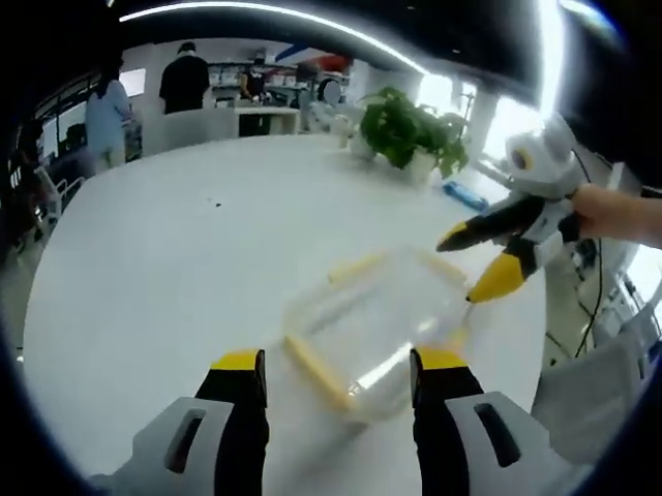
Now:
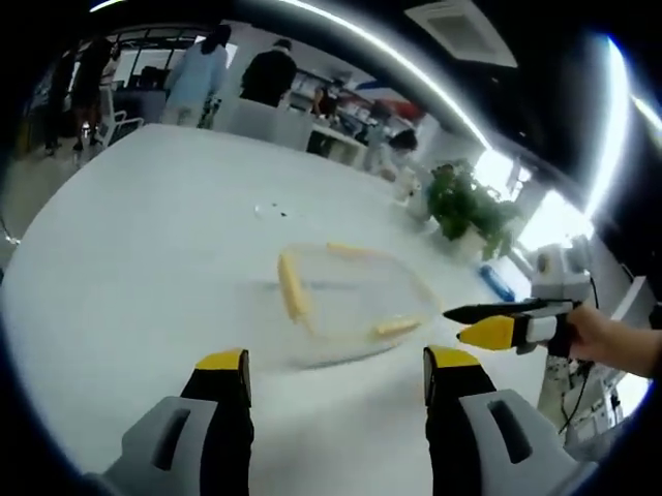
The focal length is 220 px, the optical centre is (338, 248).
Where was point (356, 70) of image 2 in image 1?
[270, 43]
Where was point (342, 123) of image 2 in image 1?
[274, 97]
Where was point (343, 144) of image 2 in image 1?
[279, 115]
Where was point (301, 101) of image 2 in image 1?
[227, 92]
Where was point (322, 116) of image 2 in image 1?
[255, 97]
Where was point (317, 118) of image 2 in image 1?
[251, 101]
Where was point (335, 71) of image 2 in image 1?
[250, 52]
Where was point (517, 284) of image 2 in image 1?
[490, 192]
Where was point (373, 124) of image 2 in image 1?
[304, 87]
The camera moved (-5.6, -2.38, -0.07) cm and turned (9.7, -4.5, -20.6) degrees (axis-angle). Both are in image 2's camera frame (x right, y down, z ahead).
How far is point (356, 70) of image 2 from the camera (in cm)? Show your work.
Same point in image 1: (270, 43)
Lens distortion: too large to triangulate
Estimated depth ≈ 373.1 cm
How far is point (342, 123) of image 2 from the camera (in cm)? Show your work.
Same point in image 1: (274, 97)
Lens distortion: too large to triangulate
Estimated depth ≈ 440.7 cm
